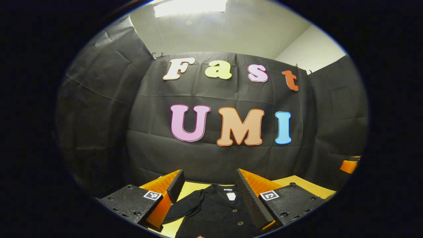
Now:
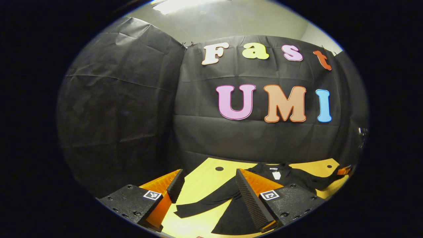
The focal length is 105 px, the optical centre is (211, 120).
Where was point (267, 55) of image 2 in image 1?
[229, 75]
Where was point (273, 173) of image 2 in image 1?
[228, 194]
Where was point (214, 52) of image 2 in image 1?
[178, 67]
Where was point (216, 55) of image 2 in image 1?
[179, 70]
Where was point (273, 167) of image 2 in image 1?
[227, 188]
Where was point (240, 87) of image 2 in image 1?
[195, 108]
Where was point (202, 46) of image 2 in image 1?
[170, 58]
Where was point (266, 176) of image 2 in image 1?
[219, 199]
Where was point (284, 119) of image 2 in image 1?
[238, 142]
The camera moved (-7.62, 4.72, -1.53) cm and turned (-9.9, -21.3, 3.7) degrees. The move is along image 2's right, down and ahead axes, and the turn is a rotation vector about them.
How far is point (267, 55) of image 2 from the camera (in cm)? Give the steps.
Match in image 1: (229, 75)
Lens distortion: too large to triangulate
Estimated depth ≈ 63.0 cm
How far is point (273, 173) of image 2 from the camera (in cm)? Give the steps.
Match in image 1: (228, 194)
Lens distortion: too large to triangulate
Estimated depth ≈ 45.5 cm
